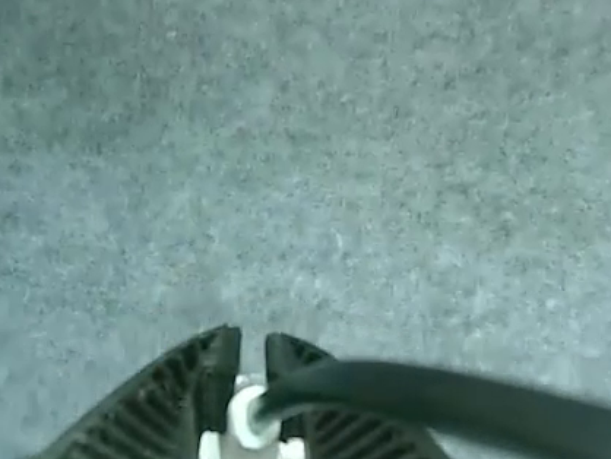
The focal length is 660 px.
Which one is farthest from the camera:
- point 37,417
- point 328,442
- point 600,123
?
point 37,417

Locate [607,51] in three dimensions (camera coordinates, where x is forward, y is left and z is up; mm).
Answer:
(248, -113, 67)

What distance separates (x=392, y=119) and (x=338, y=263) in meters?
0.060

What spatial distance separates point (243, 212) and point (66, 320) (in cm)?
8.5

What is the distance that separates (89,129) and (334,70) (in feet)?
0.339

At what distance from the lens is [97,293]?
0.267 metres

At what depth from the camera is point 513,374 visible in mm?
247

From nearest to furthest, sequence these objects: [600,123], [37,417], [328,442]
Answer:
[328,442] < [600,123] < [37,417]

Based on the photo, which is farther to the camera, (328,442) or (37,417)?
(37,417)

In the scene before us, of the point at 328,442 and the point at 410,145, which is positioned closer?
the point at 328,442

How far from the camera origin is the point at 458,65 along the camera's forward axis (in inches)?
10.03

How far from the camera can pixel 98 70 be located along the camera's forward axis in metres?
0.273

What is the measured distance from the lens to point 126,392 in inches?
4.08

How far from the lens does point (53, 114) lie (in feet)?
0.899

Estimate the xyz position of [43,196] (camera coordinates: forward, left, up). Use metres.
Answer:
(0.272, 0.109, 0.014)

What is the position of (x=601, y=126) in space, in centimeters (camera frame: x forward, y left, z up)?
(24.7, -11.0, 3.8)

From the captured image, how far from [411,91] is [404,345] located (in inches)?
3.87

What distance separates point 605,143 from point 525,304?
0.219 ft

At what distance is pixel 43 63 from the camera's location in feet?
0.906

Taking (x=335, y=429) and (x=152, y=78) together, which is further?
(x=152, y=78)

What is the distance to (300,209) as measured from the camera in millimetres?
259

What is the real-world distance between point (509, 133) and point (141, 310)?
0.524ft

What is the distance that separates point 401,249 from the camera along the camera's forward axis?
253mm
